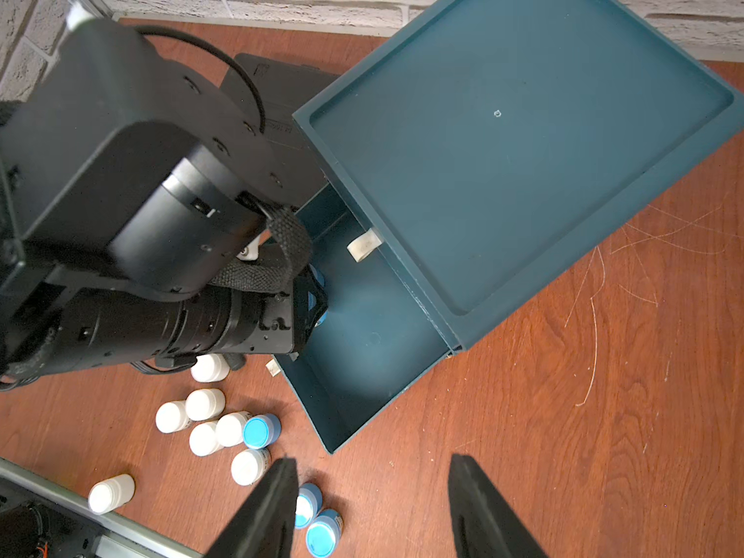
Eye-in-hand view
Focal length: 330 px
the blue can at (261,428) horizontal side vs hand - Left
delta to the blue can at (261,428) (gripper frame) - Left by 13.7 cm, down by 21.5 cm, forward by 21.2 cm
